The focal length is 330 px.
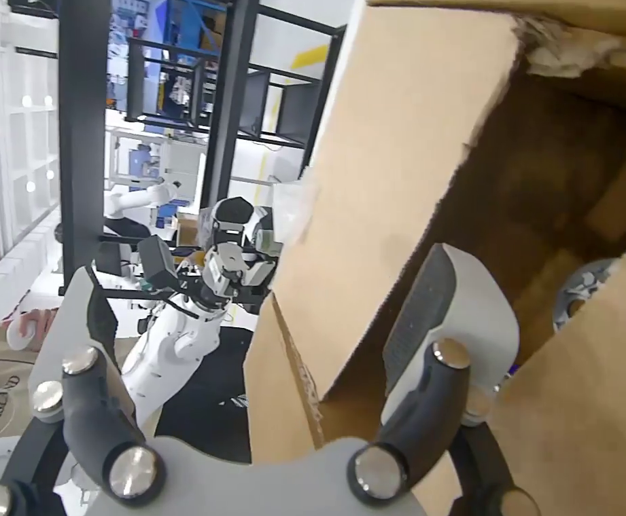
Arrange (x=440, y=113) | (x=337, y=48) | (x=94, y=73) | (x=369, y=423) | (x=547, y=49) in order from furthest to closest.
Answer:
(x=337, y=48)
(x=94, y=73)
(x=369, y=423)
(x=440, y=113)
(x=547, y=49)

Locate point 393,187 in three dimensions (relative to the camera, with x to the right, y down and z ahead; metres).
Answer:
(0.039, -0.033, 0.170)

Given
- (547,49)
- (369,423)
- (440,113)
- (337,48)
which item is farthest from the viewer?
(337,48)

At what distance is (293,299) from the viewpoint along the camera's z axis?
0.277 m

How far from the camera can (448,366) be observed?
8.0 cm

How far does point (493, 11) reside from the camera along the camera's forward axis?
0.118 m

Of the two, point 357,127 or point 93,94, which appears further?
point 93,94

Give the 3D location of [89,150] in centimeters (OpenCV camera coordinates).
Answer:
(-51.9, -24.0, 69.5)

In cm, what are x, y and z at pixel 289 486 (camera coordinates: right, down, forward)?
(-0.5, 4.3, 6.4)

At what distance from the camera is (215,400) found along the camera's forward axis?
2.709 feet

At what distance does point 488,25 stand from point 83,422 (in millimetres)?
171

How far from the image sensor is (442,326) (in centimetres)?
8.7

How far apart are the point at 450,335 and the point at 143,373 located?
55.0 cm

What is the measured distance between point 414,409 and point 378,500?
20 millimetres

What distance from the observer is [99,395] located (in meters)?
0.070

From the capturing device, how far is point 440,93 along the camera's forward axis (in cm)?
14.1

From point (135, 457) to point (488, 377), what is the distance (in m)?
0.081

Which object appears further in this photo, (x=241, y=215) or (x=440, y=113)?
(x=241, y=215)

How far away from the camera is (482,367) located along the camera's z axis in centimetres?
8.9

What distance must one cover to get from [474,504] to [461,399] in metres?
0.025

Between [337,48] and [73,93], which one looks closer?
[73,93]

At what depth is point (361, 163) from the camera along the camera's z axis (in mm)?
195

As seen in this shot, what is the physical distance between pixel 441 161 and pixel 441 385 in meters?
0.096
